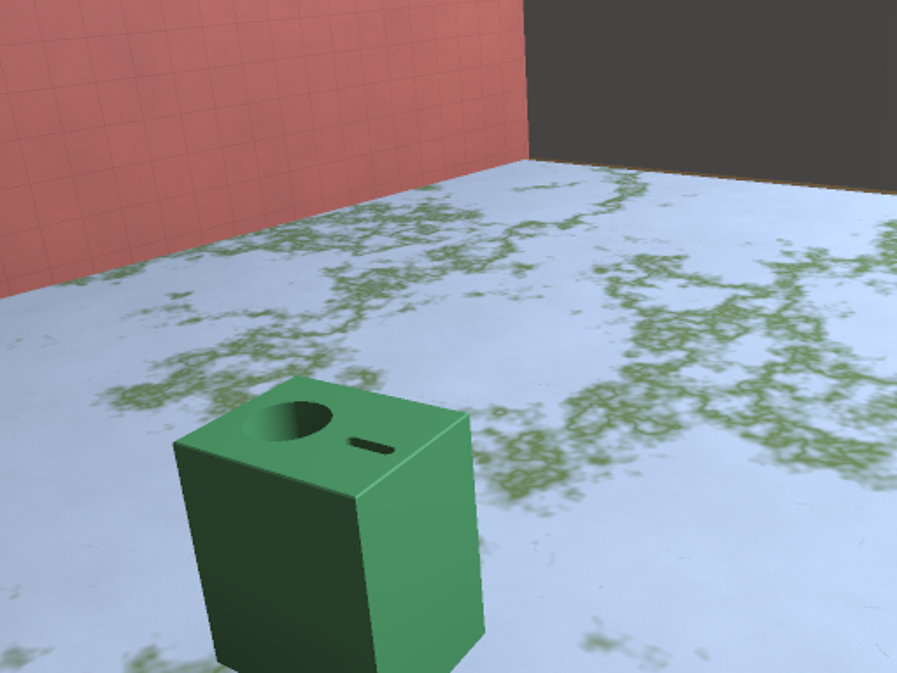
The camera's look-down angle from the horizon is 21 deg.
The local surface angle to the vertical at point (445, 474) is 0 deg.
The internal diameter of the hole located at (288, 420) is 2.6 centimeters.
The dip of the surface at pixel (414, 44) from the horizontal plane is 90 deg.
